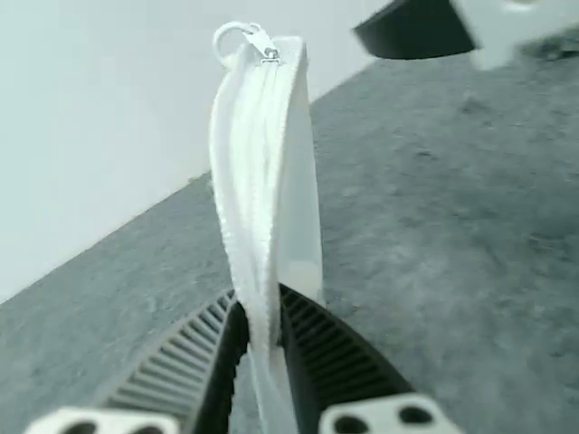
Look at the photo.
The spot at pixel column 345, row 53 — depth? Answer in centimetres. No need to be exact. That's 62 cm.
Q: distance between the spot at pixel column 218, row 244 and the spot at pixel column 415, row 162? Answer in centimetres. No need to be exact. Just about 20 cm.
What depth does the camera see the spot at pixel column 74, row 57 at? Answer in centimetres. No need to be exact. I'd say 40 cm.
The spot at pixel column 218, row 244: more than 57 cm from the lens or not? No
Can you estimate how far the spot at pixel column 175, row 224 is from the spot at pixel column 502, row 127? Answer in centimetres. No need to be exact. Around 33 cm.
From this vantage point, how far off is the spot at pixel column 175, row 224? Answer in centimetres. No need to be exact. Around 41 cm.
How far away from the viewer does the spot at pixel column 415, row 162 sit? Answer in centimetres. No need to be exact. The camera is 38 cm from the spot at pixel column 415, row 162.
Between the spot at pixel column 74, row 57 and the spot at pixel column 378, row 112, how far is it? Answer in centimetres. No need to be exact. Straight line: 32 cm.
